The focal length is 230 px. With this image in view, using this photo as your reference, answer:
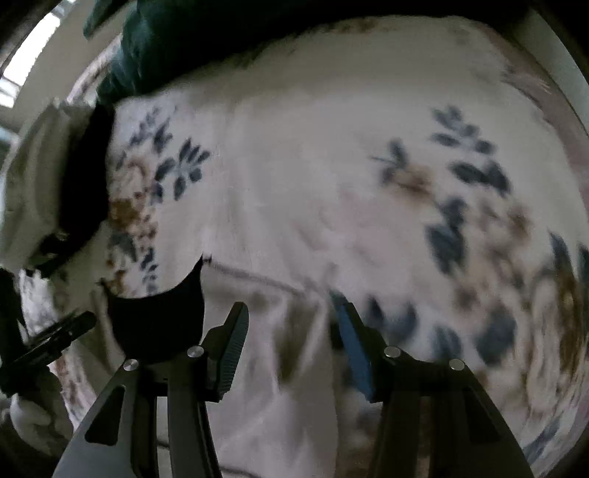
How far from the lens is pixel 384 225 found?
0.143m

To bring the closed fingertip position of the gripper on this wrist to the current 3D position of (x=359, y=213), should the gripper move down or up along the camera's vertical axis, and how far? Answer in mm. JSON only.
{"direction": "up", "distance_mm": 59}

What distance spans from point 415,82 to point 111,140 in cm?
40.5

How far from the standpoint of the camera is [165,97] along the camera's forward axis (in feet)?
0.709

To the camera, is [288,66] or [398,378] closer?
[398,378]

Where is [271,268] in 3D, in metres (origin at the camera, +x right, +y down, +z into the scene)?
(-0.014, 0.015, 0.156)

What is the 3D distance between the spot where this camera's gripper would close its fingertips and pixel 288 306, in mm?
22

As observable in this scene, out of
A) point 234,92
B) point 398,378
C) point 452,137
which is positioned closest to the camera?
point 398,378

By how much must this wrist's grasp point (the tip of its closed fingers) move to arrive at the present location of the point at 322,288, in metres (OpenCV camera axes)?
(0.019, -0.009, 0.018)

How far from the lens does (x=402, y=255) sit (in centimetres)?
13.8

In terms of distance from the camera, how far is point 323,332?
14.3 centimetres

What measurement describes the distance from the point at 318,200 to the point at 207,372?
0.125 metres

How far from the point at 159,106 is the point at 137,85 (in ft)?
0.293

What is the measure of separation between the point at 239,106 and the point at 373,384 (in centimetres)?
22.9

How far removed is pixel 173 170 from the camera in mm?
189

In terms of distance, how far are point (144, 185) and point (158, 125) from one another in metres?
0.079

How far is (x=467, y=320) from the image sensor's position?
121 mm

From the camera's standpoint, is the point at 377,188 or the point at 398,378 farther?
the point at 377,188

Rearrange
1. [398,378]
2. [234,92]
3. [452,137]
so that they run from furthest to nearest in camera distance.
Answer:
[234,92] > [452,137] > [398,378]

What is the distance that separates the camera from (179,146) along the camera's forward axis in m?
0.193

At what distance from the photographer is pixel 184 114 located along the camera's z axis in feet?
0.653

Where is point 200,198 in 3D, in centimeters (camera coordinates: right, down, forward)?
(-7.6, -4.0, 17.7)

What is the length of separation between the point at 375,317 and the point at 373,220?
2.53 inches

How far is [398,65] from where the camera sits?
15.3 centimetres

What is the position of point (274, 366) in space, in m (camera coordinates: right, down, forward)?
(-0.013, 0.085, 0.147)

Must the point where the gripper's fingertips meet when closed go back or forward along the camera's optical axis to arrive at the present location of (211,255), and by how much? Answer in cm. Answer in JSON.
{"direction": "forward", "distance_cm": 3.9}
